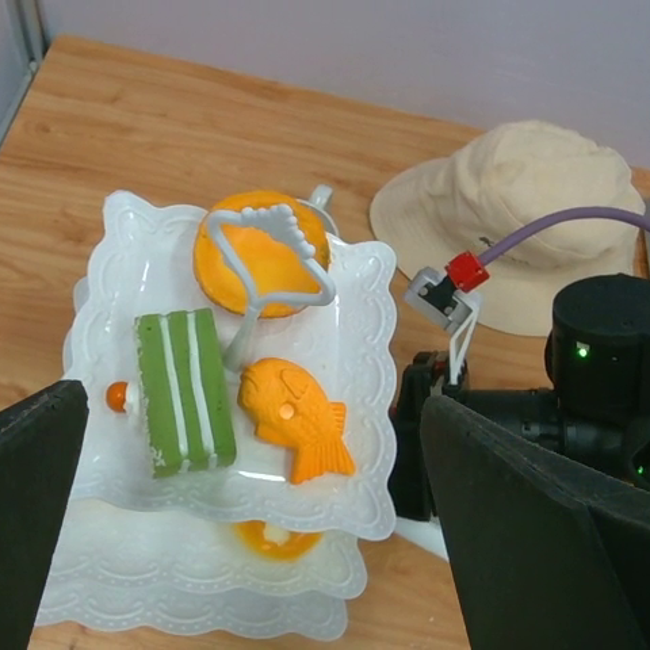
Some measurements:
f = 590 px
### Counting pixel columns from the left edge, does the green striped cake come after the middle column?
a) yes
b) no
b)

### Of the green striped cake or the orange fish pastry at (298, 420), which would a right-moving sweep hit last?
a) the orange fish pastry
b) the green striped cake
a)

